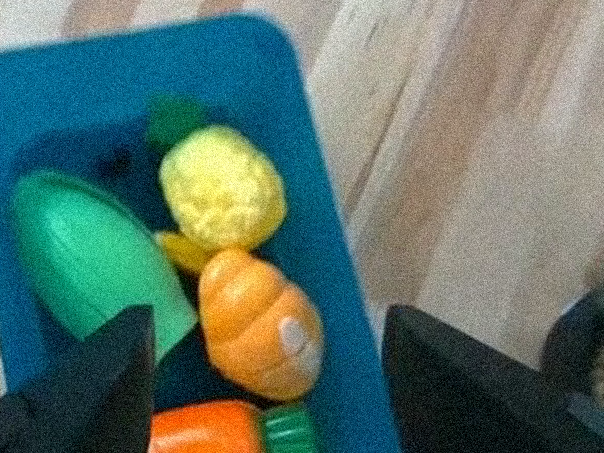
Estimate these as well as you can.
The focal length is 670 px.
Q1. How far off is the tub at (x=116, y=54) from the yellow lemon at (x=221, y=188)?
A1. About 6.4 cm.

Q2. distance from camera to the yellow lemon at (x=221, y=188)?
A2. About 25.5 cm.

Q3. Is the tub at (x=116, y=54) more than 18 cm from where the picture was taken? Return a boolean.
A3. True

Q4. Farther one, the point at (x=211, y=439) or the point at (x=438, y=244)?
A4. The point at (x=438, y=244).

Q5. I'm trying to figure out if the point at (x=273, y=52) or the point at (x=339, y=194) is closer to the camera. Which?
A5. The point at (x=273, y=52).

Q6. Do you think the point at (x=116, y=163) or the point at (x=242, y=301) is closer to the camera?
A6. The point at (x=242, y=301).

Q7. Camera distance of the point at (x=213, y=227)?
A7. About 25.6 cm.

